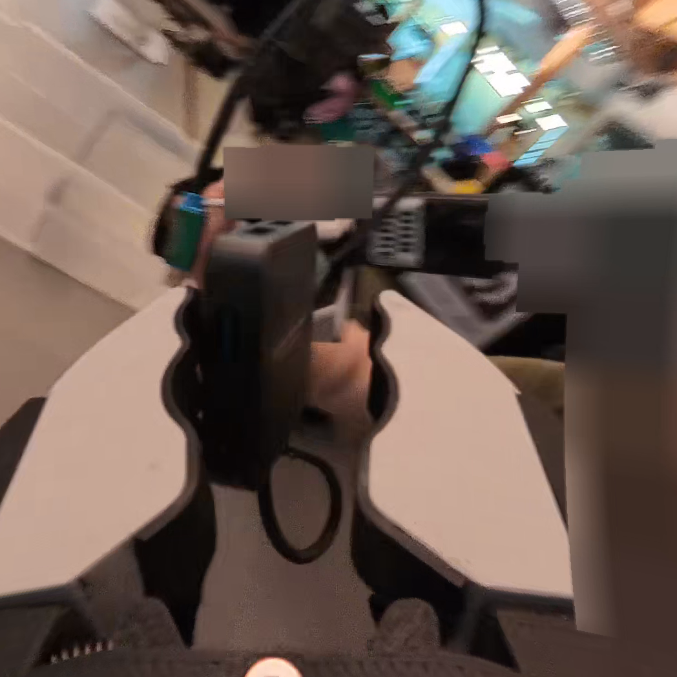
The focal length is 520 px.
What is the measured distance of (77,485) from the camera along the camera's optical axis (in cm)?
7.1

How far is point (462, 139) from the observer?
5.100 meters

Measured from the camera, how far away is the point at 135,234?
16.94 inches

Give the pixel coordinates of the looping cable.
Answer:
[479, 5]

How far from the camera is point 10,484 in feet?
0.231

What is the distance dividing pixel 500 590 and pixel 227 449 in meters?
0.071

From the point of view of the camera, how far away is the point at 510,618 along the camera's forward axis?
0.209 ft

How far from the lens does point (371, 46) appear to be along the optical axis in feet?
7.223

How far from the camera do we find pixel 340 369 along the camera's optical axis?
528mm

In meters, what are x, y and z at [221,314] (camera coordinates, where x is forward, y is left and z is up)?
(0.107, 0.025, 0.005)

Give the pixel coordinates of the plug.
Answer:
(186, 240)

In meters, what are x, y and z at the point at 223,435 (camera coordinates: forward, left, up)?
(0.119, 0.027, -0.023)

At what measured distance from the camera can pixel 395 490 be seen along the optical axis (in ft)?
0.252
